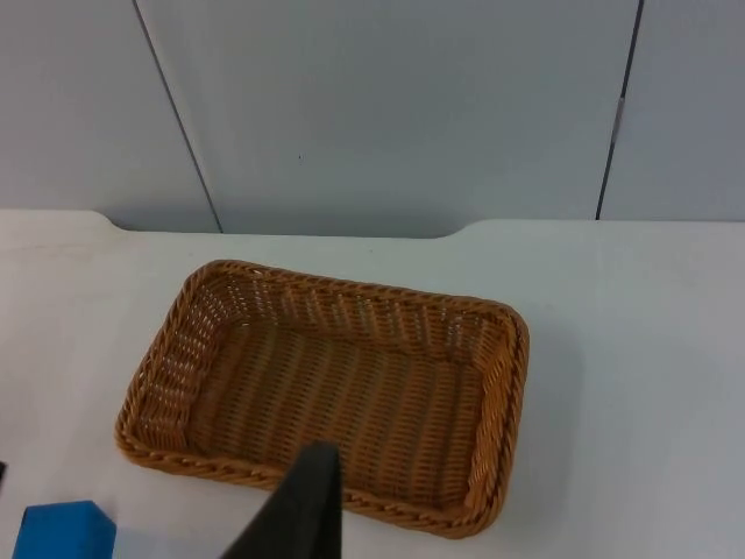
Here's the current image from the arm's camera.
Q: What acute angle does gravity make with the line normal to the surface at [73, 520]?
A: 2 degrees
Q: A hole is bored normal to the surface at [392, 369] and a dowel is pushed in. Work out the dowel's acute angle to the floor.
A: 90 degrees
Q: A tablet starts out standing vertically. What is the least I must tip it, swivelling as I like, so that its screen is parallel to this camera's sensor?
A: 47 degrees
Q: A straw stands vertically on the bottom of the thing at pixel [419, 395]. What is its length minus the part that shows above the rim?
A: 2.2 inches
